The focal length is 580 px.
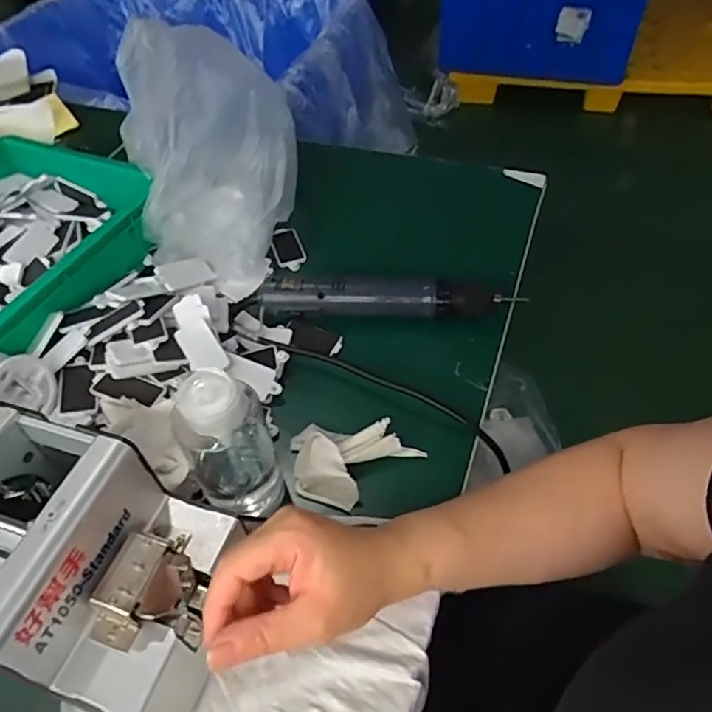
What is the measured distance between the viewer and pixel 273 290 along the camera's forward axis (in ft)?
1.886

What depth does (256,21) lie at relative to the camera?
1.216 metres

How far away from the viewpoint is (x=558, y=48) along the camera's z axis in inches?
89.30

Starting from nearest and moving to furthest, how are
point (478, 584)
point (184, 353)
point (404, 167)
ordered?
point (478, 584)
point (184, 353)
point (404, 167)

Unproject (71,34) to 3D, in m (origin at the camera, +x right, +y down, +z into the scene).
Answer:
(-0.617, -0.700, 1.258)

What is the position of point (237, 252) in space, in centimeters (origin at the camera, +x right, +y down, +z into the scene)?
(-12.4, -10.9, 60.9)

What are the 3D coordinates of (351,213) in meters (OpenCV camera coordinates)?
(-0.007, -0.222, 0.897)

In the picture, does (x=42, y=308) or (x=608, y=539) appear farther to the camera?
(x=42, y=308)

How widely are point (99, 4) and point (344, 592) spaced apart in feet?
4.777

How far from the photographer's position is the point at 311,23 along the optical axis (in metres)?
1.181

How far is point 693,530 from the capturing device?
0.348 m

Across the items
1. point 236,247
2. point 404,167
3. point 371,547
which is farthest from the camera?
point 404,167

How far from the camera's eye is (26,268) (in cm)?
61.1

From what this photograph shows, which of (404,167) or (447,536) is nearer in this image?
(447,536)

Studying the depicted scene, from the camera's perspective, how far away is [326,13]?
3.792ft

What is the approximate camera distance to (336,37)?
1.015 metres

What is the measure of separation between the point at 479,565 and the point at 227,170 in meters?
0.456

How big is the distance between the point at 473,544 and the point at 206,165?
17.97 inches

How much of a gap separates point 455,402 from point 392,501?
121 millimetres

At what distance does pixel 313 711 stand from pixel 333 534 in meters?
0.131

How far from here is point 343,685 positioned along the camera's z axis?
38.2 cm

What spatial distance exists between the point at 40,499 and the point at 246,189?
36.9 cm

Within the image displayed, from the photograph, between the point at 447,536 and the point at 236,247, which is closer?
the point at 447,536
